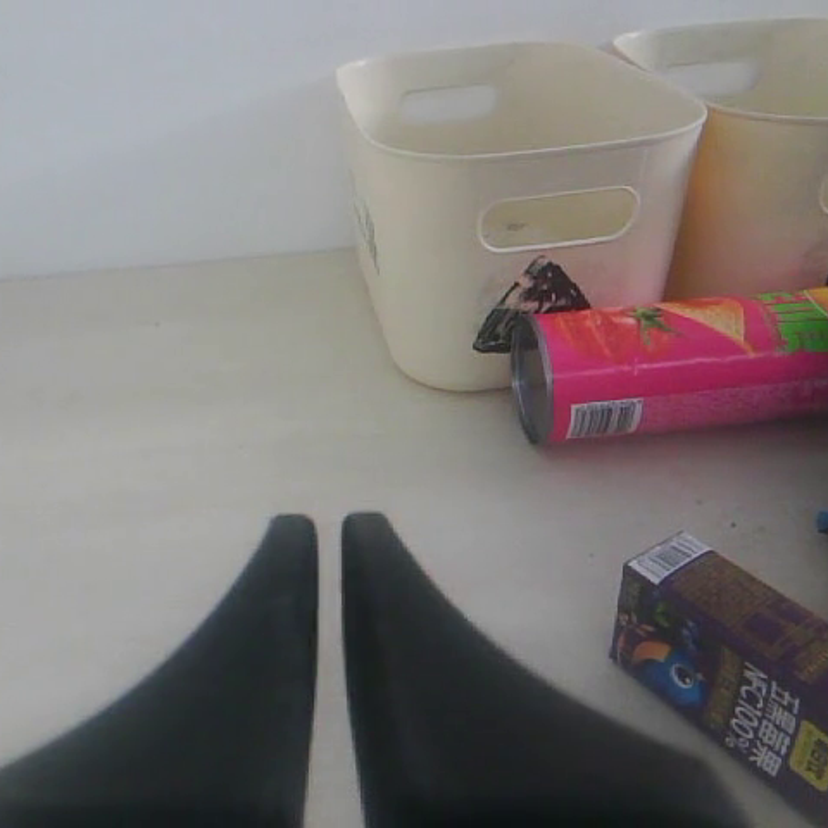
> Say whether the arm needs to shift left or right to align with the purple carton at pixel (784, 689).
Right.
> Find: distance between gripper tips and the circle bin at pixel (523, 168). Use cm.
32.9 centimeters.
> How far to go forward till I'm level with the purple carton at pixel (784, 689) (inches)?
4.1 inches.
